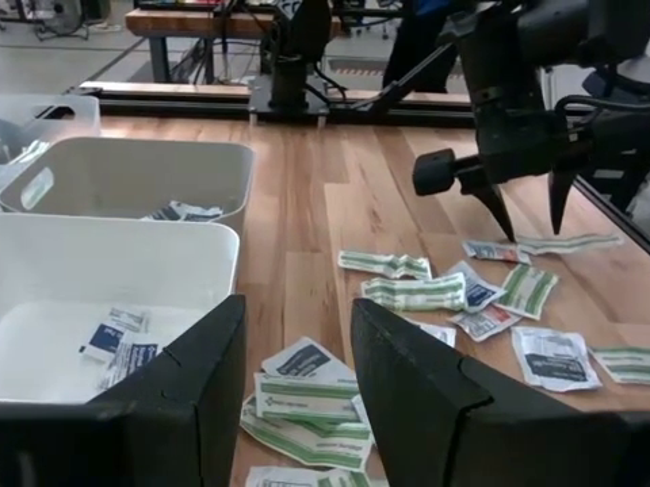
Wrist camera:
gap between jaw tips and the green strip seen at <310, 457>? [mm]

174 mm.

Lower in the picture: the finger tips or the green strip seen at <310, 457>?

In the picture, the green strip seen at <310, 457> appears lower than the finger tips.

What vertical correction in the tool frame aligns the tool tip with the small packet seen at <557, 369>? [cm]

Shift 13.1 cm down.

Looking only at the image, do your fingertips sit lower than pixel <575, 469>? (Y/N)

N.

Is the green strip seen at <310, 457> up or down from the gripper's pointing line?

The gripper should go down.

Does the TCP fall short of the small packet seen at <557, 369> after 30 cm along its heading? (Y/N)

N

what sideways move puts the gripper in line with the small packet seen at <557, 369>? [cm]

I'd say 19.5 cm to the right.

